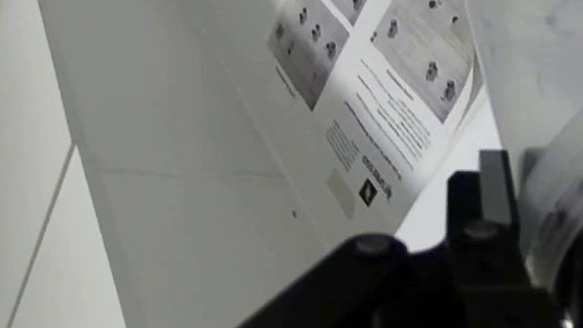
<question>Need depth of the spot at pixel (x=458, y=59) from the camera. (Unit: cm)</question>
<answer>I'd say 72.7 cm.</answer>
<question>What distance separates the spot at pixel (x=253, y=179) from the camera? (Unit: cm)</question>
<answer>The depth is 93.7 cm.</answer>
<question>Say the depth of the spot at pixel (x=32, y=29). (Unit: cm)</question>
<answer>Its depth is about 106.7 cm.</answer>
